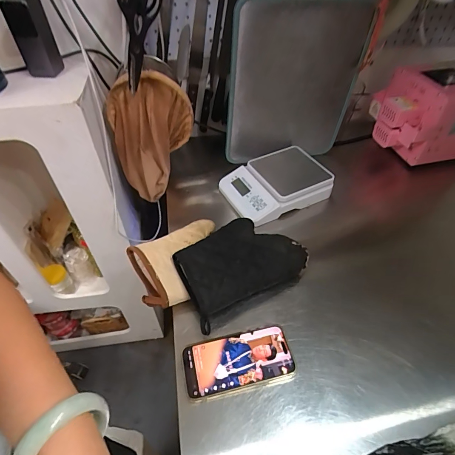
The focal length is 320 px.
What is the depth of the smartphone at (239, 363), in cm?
47.0
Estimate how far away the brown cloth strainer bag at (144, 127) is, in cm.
73.0
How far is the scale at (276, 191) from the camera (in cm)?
71.6
